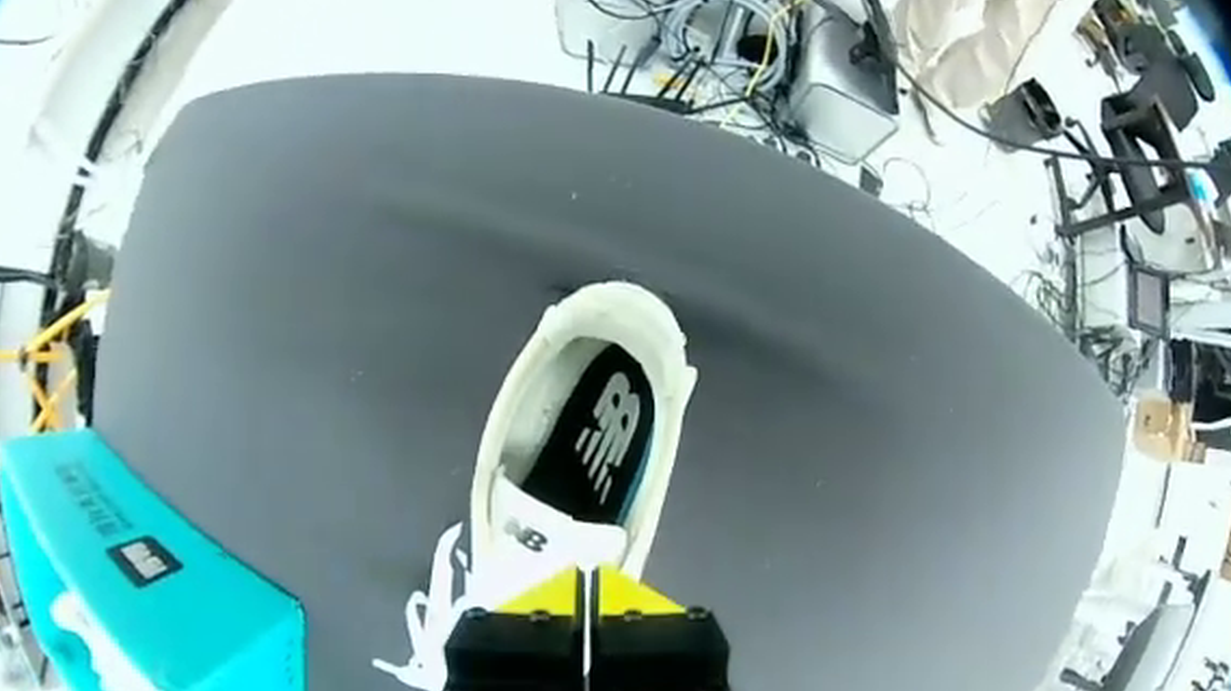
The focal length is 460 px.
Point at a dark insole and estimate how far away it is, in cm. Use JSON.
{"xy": [584, 473], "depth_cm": 22.1}
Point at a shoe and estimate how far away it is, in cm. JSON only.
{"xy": [584, 426], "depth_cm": 22.1}
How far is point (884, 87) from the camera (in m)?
0.613
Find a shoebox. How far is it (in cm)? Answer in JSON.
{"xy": [238, 685], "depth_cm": 19.2}
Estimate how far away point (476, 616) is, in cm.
8.0
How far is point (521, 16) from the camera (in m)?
0.965
